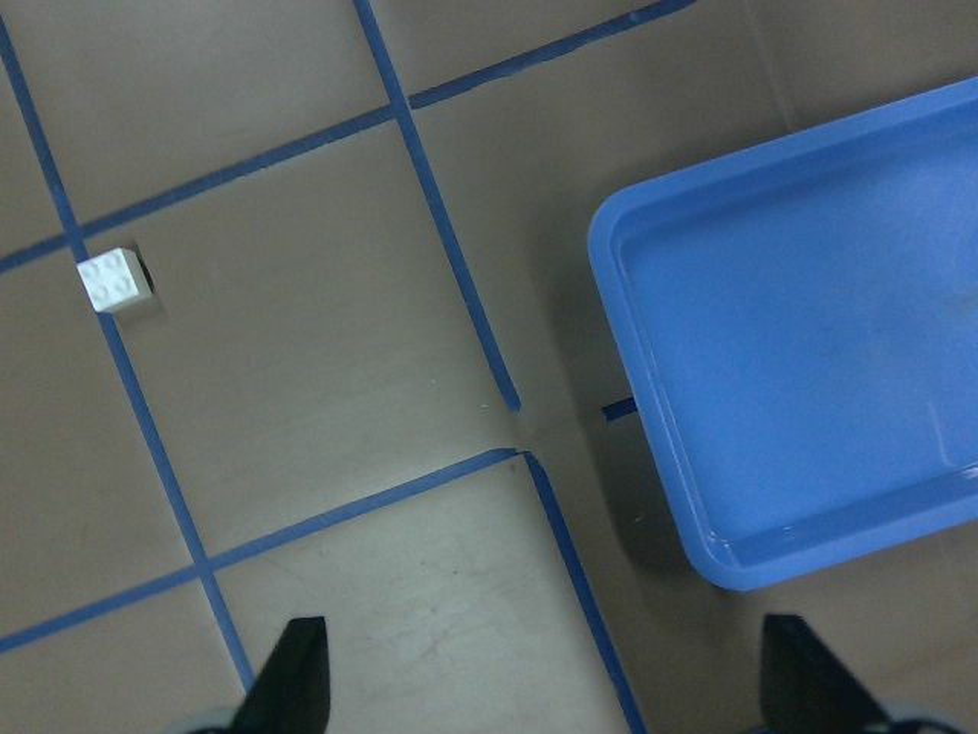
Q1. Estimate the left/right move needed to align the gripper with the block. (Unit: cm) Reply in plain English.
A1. Probably 26.5 centimetres to the left.

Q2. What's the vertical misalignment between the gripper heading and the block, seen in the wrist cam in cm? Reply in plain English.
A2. Should be 8.5 centimetres up.

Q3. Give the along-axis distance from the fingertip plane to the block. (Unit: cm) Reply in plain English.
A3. 32.0 centimetres from the fingertips.

